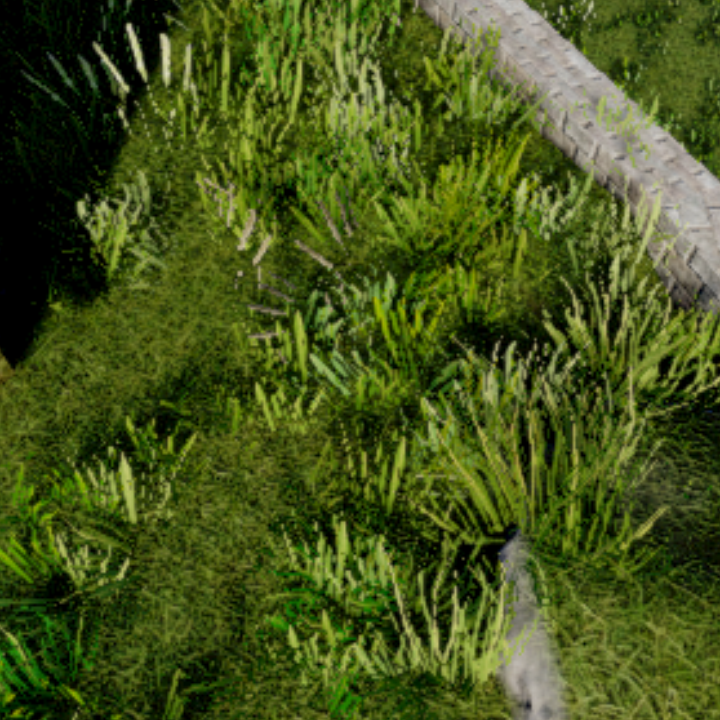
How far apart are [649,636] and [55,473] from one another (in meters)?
2.77

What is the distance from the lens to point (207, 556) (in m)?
4.14

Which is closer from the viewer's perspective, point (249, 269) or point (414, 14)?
point (249, 269)

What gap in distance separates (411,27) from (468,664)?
4.95 m

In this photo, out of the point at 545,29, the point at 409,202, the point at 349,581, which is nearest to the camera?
the point at 349,581

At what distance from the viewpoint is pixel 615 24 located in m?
14.2

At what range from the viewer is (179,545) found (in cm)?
416

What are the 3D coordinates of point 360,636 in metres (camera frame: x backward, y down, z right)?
(-3.75, 1.23, 0.01)

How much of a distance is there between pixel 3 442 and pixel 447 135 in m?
3.47

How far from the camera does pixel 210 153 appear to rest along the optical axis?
557cm

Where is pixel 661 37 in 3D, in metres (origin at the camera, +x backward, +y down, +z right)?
(-13.99, -5.64, 5.27)

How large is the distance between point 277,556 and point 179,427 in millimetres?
1021

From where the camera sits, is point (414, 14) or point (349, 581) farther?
point (414, 14)

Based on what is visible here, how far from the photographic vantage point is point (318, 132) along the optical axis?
5.20 m

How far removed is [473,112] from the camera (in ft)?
19.2

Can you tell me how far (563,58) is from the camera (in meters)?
6.23

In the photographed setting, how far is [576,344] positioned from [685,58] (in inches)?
446

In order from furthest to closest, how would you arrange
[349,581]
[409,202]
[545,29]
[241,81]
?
[545,29], [241,81], [409,202], [349,581]

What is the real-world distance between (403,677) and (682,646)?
120 centimetres

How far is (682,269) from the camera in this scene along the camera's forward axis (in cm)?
548

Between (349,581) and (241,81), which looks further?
(241,81)

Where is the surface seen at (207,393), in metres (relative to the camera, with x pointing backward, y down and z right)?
(-4.62, 0.17, -0.84)

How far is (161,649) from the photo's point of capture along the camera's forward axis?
12.8ft
